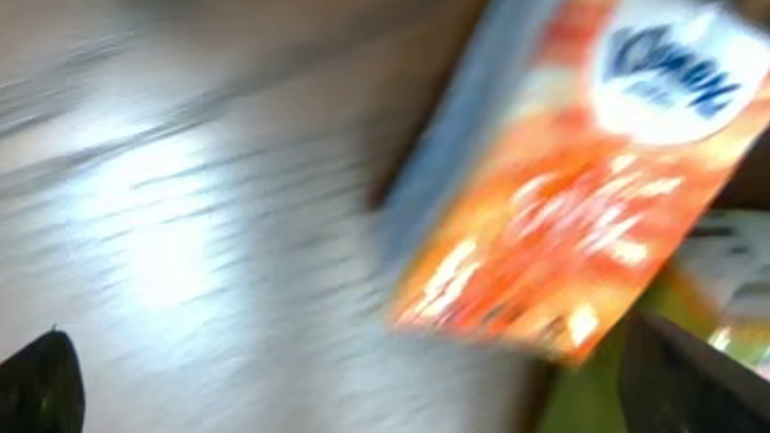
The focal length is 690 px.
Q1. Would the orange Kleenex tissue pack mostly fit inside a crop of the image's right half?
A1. yes

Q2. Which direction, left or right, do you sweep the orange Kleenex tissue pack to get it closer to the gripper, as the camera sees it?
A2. left

